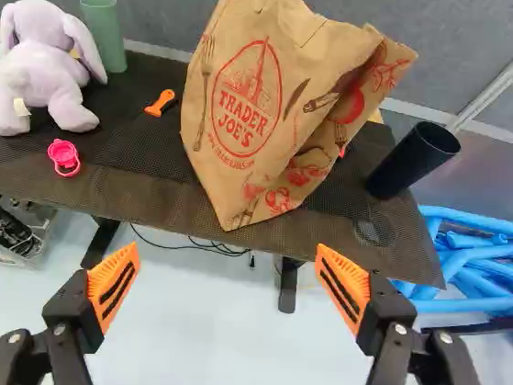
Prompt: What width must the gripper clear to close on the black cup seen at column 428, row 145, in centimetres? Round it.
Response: Best guess: 8 cm.

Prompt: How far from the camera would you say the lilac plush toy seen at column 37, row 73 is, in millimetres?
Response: I'd say 429 mm.

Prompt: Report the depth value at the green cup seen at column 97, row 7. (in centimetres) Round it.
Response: Roughly 52 cm from the viewpoint.

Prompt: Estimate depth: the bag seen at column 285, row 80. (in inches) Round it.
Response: Roughly 12 in from the viewpoint.

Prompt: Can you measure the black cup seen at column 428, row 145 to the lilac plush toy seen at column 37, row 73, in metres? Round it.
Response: Approximately 0.76 m.

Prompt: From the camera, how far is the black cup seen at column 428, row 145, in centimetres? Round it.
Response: That's 39 cm.

